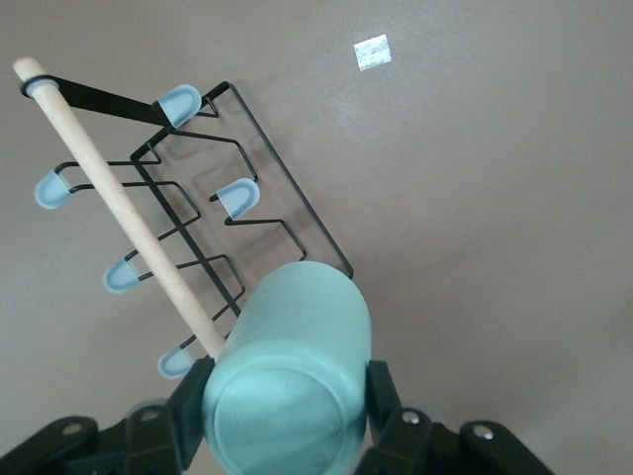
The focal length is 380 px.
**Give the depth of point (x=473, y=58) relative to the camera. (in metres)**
0.340 metres

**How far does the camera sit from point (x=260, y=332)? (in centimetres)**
13.5 centimetres

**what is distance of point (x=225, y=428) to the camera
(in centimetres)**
12.6 centimetres

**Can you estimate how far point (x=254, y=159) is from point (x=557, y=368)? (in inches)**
14.5 inches

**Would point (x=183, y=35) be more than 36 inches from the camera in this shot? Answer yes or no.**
no

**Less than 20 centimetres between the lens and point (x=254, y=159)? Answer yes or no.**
no

